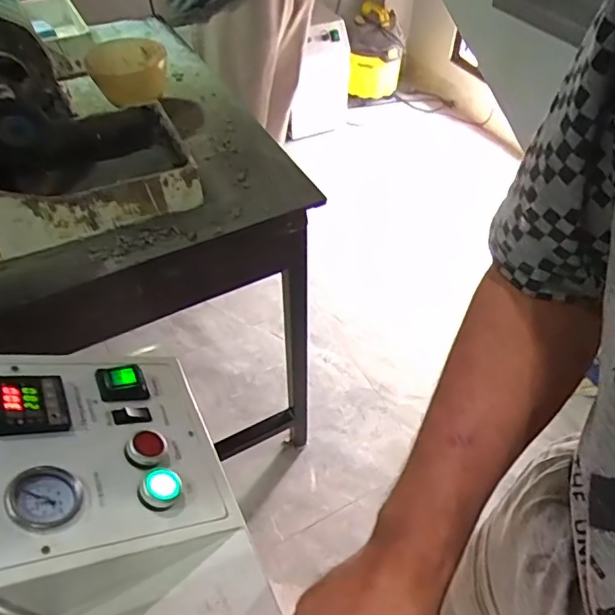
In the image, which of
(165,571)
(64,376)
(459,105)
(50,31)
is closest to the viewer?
(165,571)

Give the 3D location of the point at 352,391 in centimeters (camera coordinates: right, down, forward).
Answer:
(12.7, 23.4, 144.5)

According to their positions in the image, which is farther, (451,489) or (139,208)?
(139,208)

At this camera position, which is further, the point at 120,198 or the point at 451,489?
the point at 120,198

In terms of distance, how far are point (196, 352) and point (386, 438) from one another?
616 mm

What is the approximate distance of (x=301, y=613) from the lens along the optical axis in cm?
30.6

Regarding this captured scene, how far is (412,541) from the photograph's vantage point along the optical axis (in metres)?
0.299

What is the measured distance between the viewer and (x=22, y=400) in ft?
1.264

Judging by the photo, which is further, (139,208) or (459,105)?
(459,105)

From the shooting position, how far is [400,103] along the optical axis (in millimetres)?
2448

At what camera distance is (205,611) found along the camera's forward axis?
0.368m

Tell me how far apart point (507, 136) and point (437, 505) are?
2337 millimetres

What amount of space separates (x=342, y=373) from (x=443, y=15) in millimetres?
1922

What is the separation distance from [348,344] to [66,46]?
99.8cm

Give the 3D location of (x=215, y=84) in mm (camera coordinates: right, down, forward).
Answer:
(-176, -430, 1029)

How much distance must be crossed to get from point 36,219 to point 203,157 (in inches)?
10.76

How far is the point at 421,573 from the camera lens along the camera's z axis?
0.949 feet

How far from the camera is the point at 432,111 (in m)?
2.592

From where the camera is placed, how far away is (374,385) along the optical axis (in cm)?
146.6

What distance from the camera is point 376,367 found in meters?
1.519

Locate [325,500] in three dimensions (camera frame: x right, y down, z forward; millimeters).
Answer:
(43, 465, 1237)

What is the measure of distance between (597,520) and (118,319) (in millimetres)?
628

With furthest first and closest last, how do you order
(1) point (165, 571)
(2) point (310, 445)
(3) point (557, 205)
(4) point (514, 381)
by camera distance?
(2) point (310, 445), (1) point (165, 571), (4) point (514, 381), (3) point (557, 205)
